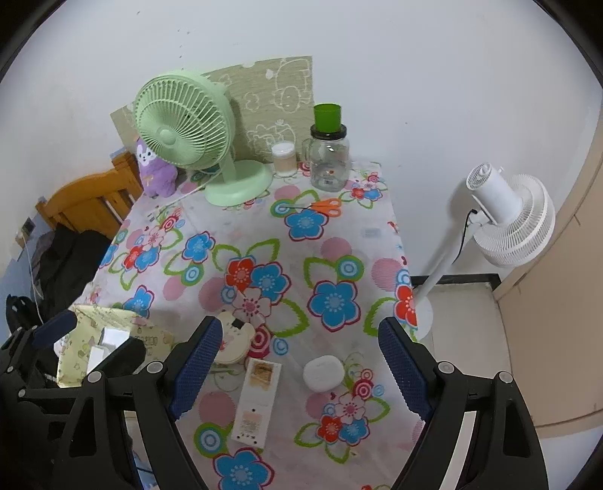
> Need to know if point (200, 328) is further from the camera than point (140, 208).
no
> Which is the more distant of point (466, 192) and point (174, 343)? Reply in plain English.
Comparing point (466, 192) with point (174, 343), the object at greater depth is point (466, 192).
> Work out how far point (399, 103) is from the camera's viewpoint. Reply in plain English.
From the viewpoint of this photo, point (399, 103) is 16.7 inches away.
> Compare the depth of point (390, 223) and point (282, 165). Which is farther? Reply in plain English.
Depth comparison of point (390, 223) and point (282, 165): the farther is point (282, 165).
> Judging from the image, how far is point (399, 103) from point (140, 208)? Reply in plain English.
Measured point to point, point (399, 103) and point (140, 208) are 29.4 inches apart.
> how far between point (466, 192) and point (390, 223)
Reply in plain English.
Measured point to point, point (466, 192) and point (390, 223) are 17.3 inches apart.
